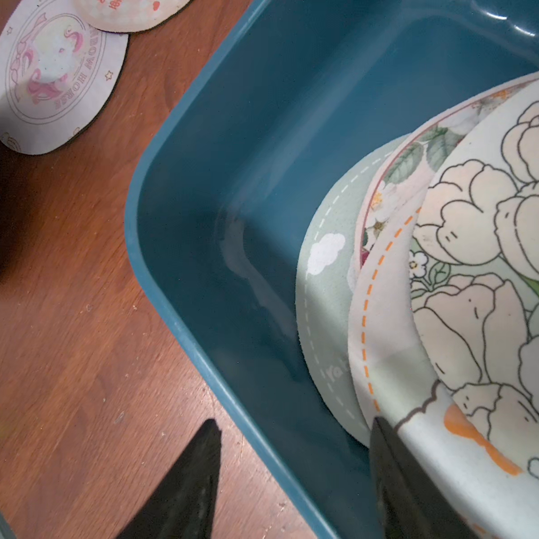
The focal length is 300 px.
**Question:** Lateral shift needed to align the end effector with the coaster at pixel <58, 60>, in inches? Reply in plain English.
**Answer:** The left/right gap between the gripper fingers and the coaster at pixel <58, 60> measures 8.4 inches to the left.

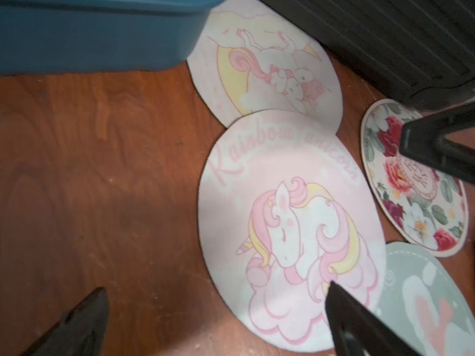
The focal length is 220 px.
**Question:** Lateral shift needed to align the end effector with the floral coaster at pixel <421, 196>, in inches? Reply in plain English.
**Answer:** The left/right gap between the gripper fingers and the floral coaster at pixel <421, 196> measures 9.0 inches to the right.

